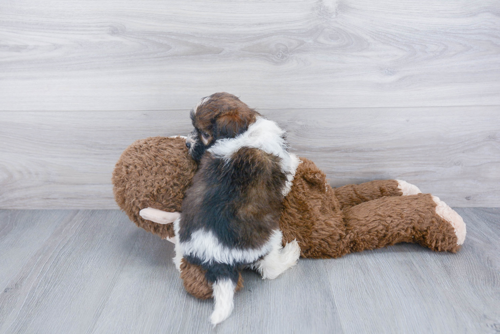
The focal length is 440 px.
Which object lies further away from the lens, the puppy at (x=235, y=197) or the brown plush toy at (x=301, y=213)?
The brown plush toy.
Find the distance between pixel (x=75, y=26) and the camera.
62.4 centimetres.
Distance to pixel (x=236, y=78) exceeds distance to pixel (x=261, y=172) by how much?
13.9 centimetres.
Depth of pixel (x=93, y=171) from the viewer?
70.3 centimetres.
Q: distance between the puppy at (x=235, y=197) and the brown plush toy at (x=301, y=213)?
12.4 centimetres.
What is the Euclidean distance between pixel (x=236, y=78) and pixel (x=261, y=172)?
19.7 centimetres.
